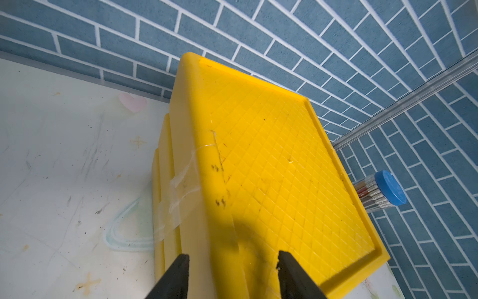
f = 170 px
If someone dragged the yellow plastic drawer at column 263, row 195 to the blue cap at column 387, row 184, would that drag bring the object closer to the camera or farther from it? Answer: farther
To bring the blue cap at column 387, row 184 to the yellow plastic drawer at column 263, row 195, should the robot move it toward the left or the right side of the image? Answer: left
